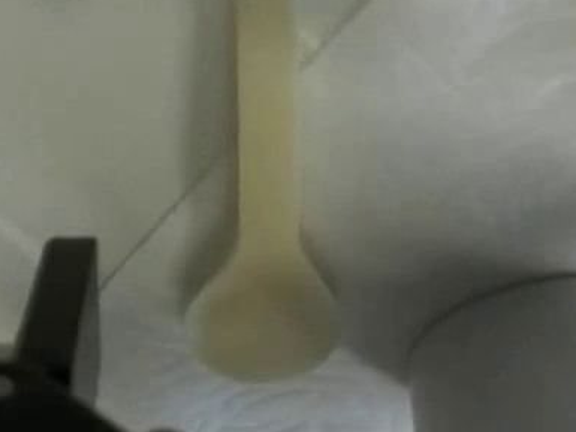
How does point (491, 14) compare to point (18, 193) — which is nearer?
point (491, 14)

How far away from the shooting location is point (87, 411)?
0.111m

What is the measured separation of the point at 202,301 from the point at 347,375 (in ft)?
0.170

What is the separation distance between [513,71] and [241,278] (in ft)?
0.268

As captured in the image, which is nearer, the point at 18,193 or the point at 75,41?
the point at 75,41

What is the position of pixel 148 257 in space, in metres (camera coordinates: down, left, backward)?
(0.009, 0.031, -0.246)

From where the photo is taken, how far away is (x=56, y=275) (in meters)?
0.140

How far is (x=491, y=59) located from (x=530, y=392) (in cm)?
7.8

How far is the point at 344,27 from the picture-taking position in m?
0.192

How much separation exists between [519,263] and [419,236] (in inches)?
1.00

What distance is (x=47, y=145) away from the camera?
21.5 cm

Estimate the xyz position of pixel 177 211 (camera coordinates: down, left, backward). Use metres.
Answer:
(-0.001, 0.024, -0.233)

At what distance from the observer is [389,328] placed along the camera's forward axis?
0.271m

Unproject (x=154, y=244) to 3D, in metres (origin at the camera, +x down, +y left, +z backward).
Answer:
(0.006, 0.030, -0.242)

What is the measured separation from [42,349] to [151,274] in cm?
12.6

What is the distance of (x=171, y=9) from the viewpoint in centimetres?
18.8

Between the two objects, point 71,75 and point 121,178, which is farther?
point 121,178

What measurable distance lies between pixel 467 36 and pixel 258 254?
73mm

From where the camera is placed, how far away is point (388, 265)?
250 mm

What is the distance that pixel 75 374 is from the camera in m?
0.129

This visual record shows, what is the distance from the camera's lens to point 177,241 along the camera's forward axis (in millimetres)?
241
